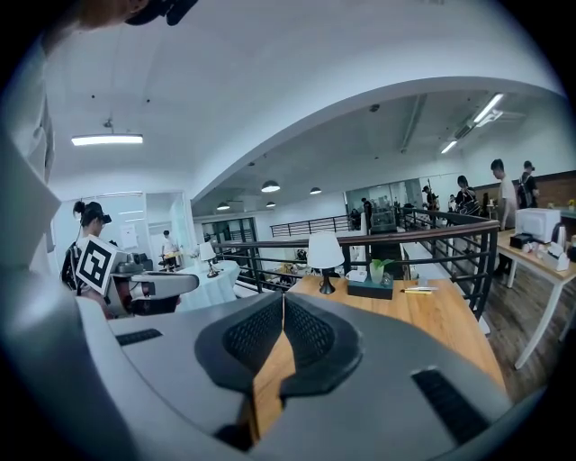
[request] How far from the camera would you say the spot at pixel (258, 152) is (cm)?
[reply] 163.1 centimetres.
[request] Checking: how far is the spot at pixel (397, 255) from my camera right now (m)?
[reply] 4.142 metres.
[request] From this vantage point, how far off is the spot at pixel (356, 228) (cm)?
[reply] 559.1 centimetres.
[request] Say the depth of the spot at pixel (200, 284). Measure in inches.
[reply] 46.8 inches.
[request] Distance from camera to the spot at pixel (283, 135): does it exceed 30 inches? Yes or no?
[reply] Yes.
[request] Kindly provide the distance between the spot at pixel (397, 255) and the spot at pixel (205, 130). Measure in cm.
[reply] 685.4 centimetres.
